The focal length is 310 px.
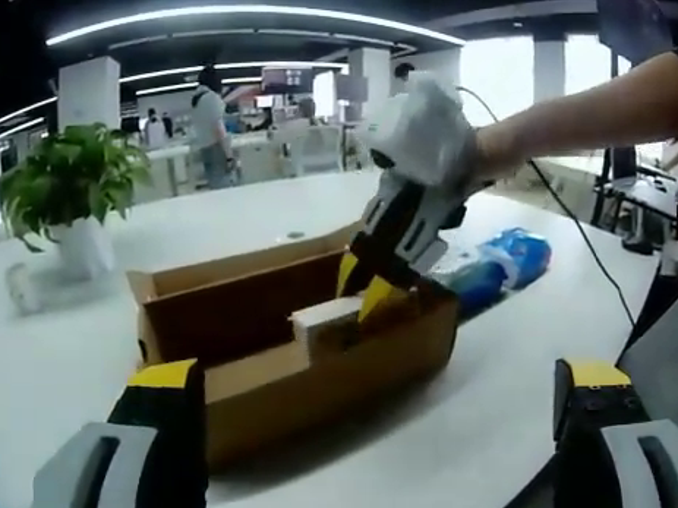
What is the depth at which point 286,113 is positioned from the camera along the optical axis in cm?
333.5

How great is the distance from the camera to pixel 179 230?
718 millimetres

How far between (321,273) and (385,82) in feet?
22.805

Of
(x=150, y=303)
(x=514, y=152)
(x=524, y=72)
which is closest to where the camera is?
(x=514, y=152)

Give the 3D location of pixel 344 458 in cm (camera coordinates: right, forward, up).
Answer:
(0.0, 22.2, -17.4)

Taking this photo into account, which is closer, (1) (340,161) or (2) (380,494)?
(2) (380,494)

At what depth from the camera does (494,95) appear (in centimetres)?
459.3

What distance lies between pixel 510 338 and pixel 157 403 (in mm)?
377

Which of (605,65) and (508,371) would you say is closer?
(508,371)

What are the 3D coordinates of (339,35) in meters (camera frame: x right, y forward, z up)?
(-0.119, 5.008, 4.244)

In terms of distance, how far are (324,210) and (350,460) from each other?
670 mm

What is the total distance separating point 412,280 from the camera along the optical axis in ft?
0.795

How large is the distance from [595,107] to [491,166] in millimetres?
111

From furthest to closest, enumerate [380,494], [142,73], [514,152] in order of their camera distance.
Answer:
[142,73] > [514,152] > [380,494]

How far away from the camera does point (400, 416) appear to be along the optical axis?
259 millimetres

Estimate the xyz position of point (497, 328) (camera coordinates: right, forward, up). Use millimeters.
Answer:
(201, 357, -100)

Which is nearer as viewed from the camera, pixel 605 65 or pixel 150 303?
pixel 150 303

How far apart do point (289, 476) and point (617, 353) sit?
401mm

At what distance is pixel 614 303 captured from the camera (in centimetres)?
35.2

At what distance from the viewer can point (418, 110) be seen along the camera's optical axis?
18.5 centimetres

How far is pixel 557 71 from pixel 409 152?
547.6 centimetres

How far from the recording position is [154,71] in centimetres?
475.4

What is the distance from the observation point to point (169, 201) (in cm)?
99.9
